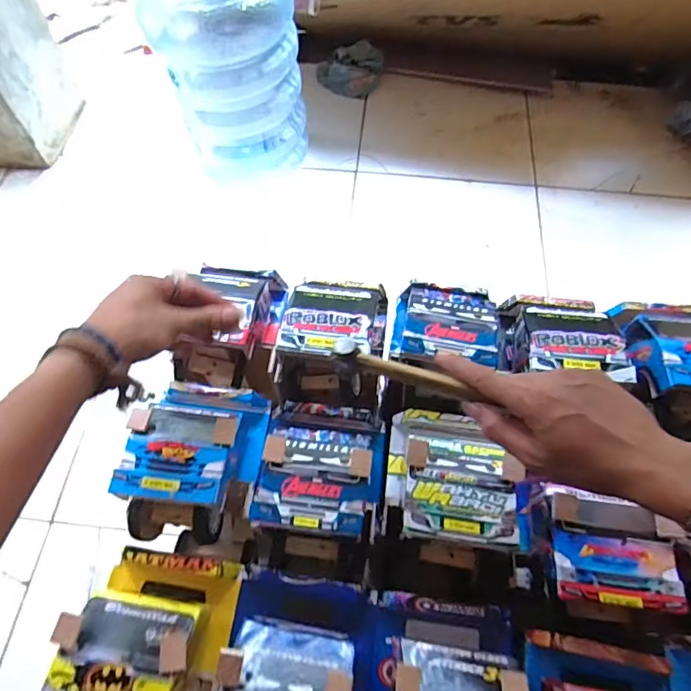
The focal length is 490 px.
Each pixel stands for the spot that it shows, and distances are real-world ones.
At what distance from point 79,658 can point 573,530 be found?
424 mm

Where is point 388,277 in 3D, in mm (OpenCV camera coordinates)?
(85, -134, 965)

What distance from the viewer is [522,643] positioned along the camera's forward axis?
456 millimetres

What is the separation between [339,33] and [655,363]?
114.5cm

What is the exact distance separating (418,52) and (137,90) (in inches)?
29.21

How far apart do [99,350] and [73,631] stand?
23.8 centimetres

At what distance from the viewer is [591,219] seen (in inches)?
40.86

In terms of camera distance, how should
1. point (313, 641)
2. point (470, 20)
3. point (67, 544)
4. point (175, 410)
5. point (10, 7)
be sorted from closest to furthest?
point (313, 641)
point (175, 410)
point (67, 544)
point (10, 7)
point (470, 20)

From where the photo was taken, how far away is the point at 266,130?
3.006ft

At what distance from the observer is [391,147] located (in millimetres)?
1137

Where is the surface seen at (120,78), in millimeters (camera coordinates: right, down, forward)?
(-578, -685, 1254)

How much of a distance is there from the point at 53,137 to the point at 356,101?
0.71 metres

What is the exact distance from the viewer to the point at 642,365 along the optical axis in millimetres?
545

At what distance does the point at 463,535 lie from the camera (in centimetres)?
42.0

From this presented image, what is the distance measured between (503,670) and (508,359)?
334mm

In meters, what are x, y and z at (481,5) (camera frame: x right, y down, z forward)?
(0.300, -0.754, 1.097)

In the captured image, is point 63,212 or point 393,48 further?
point 393,48

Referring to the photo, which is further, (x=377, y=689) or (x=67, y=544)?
(x=67, y=544)

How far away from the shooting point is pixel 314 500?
0.44 m

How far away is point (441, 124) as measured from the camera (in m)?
1.17

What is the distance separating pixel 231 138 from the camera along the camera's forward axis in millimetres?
934

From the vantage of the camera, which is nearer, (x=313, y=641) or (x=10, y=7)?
(x=313, y=641)

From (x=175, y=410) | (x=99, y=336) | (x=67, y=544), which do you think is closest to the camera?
(x=99, y=336)
